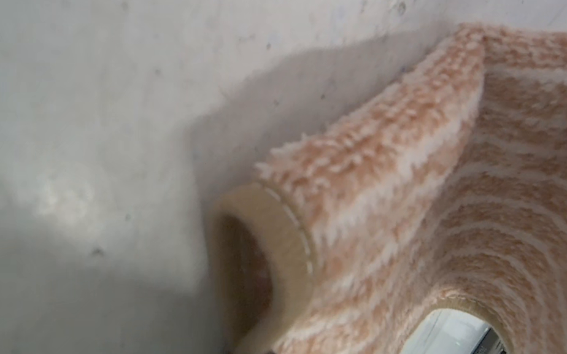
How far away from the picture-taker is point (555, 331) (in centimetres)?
13.1

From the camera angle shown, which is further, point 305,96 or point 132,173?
point 305,96

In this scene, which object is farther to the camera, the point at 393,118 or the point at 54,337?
the point at 393,118

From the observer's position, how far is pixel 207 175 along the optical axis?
0.068 m

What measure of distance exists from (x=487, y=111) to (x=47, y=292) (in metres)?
0.106

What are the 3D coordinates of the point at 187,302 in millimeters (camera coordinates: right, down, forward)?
(-18, 22, 78)

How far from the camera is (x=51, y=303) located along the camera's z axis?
0.054 metres

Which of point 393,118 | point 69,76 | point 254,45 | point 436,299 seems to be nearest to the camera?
point 69,76

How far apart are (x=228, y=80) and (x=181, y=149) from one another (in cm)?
1.3

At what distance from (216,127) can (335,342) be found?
2.55 inches

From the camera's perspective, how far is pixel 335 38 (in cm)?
8.1

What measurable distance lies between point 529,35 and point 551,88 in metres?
0.013

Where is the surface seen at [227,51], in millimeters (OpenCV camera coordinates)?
(-9, -18, 61)

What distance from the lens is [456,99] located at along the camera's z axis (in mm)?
98

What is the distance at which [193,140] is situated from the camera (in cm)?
6.3

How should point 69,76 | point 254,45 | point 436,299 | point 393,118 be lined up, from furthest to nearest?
point 436,299, point 393,118, point 254,45, point 69,76

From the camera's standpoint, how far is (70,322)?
0.058 m

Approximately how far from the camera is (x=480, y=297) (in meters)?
0.159

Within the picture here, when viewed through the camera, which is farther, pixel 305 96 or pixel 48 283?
pixel 305 96

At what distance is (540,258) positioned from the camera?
0.431 feet

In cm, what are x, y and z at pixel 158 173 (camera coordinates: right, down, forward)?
(-1.9, -0.1, 6.0)

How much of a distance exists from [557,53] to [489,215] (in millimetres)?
48
